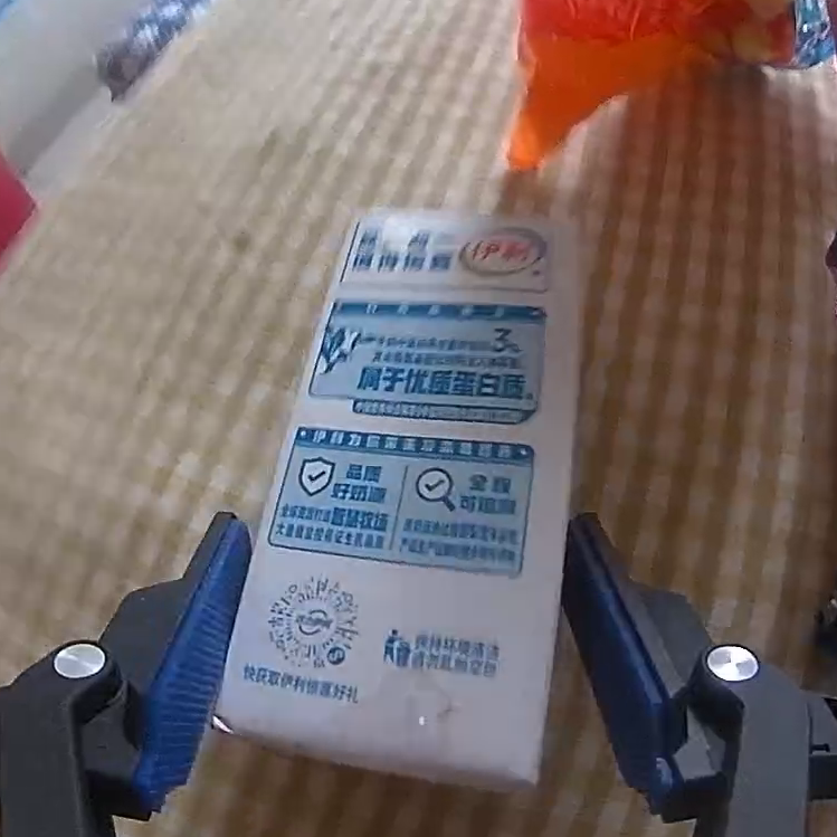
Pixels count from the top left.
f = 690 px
The white carton seen at (403, 583) has a width of 49 mm.
